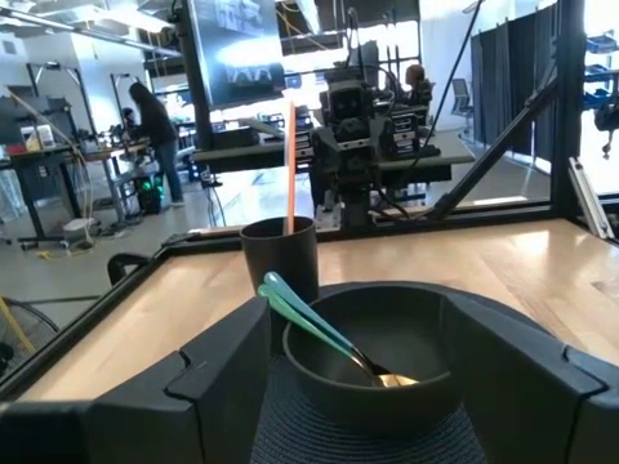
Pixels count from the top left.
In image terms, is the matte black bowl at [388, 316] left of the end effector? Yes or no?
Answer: No
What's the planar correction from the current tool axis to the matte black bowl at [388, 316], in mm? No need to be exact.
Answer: Right: 58 millimeters and down: 144 millimeters
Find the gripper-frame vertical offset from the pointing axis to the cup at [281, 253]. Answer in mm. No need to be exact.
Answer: Down: 110 millimeters
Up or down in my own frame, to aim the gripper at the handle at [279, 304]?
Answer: Down
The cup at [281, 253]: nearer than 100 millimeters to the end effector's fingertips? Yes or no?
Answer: No
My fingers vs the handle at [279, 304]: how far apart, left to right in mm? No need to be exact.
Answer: Left: 39 millimeters
